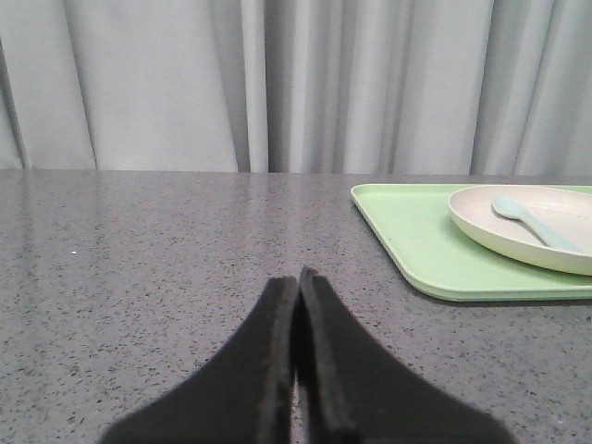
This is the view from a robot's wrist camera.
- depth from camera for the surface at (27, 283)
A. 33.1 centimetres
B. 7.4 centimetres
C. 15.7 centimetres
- A
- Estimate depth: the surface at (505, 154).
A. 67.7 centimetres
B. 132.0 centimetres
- A
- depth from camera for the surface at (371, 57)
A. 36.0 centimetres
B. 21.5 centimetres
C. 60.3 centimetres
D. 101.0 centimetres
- C
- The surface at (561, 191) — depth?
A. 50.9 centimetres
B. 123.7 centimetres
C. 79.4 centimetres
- A
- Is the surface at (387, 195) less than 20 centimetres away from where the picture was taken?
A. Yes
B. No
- B
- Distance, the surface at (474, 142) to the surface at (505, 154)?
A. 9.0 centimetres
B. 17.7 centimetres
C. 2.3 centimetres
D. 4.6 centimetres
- D
